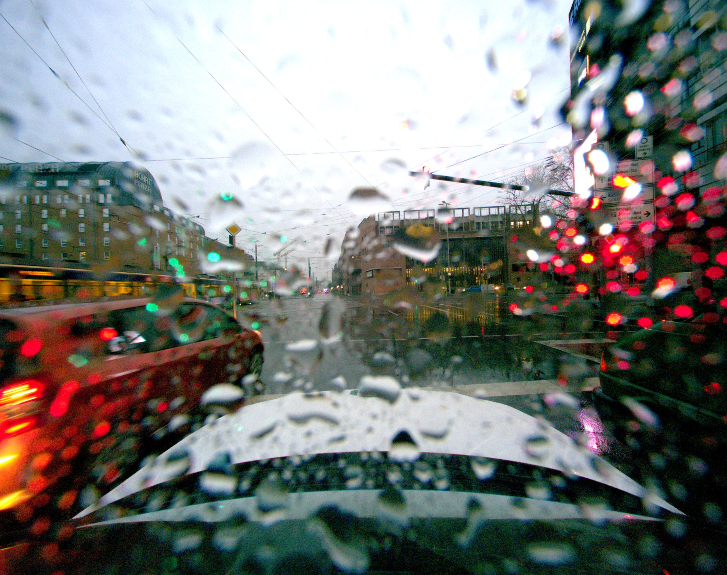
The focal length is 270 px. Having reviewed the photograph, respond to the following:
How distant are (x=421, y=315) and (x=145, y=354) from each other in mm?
12755

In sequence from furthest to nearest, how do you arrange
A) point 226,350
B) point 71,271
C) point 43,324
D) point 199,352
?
point 71,271 → point 226,350 → point 199,352 → point 43,324

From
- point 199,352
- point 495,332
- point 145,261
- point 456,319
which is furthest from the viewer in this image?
point 145,261

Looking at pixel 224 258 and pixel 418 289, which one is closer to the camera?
pixel 224 258

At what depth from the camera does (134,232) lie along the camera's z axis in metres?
53.5

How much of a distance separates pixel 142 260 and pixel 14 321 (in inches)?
2727

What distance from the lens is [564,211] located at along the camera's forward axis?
1293cm

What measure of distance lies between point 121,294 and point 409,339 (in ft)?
21.5

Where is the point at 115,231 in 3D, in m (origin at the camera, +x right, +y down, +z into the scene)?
(-49.19, -10.47, 52.91)

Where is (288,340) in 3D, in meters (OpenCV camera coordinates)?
(-2.35, 1.58, 7.99)

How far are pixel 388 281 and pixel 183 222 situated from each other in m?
58.0

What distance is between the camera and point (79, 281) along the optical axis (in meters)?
12.7

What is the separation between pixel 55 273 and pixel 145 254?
55.5 m

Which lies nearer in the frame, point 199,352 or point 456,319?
point 199,352

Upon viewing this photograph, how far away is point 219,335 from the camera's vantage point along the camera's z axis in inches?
152

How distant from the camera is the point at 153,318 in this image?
2.81m

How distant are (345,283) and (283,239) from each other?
68.2 metres

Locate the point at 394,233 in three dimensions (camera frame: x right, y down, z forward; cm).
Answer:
(629, -1277, 6675)

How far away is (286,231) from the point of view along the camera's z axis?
36.4 feet

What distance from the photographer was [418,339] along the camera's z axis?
8.02 m

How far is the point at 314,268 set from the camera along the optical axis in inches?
2272

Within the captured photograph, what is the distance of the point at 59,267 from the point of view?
12.1 meters

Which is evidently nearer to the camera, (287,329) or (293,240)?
(287,329)
